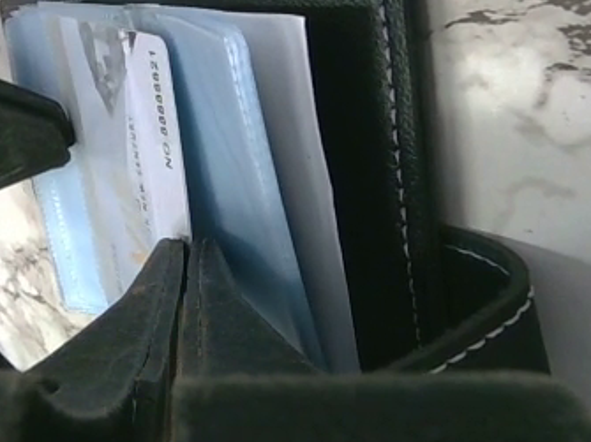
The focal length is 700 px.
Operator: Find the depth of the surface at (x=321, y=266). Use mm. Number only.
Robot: 117
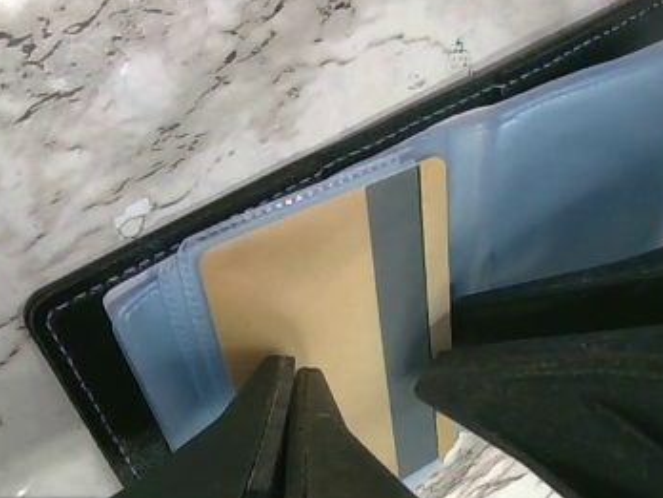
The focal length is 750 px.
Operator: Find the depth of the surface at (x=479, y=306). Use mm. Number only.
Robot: 174
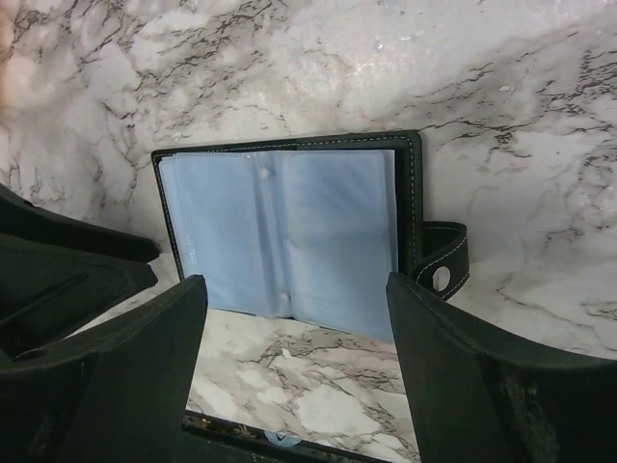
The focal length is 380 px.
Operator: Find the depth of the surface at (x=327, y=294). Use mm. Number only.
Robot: 198
